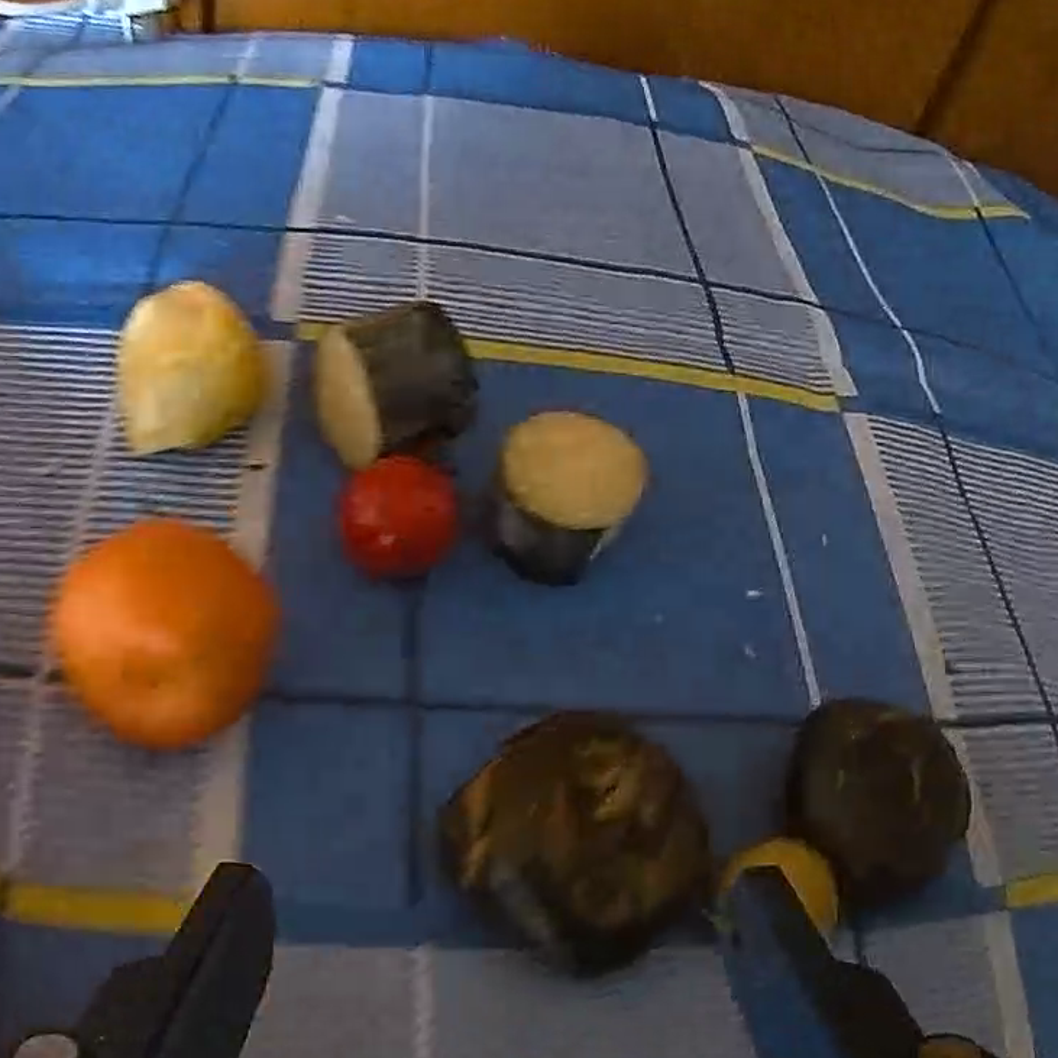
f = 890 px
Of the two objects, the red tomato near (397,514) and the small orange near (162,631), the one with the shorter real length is the red tomato.
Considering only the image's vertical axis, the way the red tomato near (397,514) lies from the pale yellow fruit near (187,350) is down.
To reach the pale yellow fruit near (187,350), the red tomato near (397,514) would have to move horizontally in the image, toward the left.
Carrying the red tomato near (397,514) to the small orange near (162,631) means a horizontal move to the left in the frame.
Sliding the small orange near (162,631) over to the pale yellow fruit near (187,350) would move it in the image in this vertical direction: up.
